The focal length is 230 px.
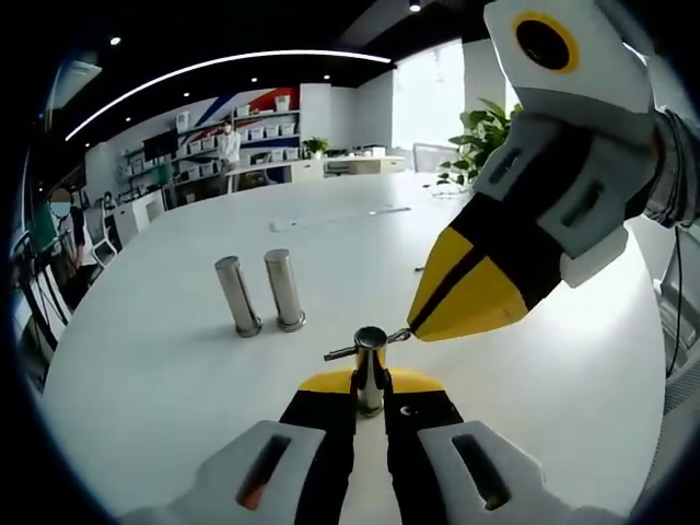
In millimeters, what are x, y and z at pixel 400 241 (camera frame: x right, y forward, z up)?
(54, 338, 38)

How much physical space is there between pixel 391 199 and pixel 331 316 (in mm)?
448

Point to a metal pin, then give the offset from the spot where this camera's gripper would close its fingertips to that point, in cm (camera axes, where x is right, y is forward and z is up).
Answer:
(371, 348), offset (-0.1, -2.6, 2.6)

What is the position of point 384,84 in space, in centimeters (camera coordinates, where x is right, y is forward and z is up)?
(40.9, 357.2, 365.3)

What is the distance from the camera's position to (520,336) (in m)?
0.163

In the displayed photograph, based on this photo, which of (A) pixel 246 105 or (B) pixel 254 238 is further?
(A) pixel 246 105

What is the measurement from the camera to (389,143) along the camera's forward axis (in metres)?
3.966

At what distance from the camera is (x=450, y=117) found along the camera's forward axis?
2603mm

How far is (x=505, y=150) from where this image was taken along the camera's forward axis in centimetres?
8.9

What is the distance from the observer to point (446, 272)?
0.093 m

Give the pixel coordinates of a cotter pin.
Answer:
(341,353)

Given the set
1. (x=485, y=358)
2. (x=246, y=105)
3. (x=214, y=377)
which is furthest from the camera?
(x=246, y=105)

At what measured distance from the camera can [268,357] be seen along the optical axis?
5.98 inches

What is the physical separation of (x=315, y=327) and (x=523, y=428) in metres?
0.174

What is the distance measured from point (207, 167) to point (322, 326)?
17.763 feet

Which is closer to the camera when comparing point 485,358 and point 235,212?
point 485,358

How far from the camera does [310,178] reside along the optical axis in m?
2.653

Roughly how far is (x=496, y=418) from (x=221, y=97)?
6.160 metres

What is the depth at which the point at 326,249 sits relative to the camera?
0.311 m
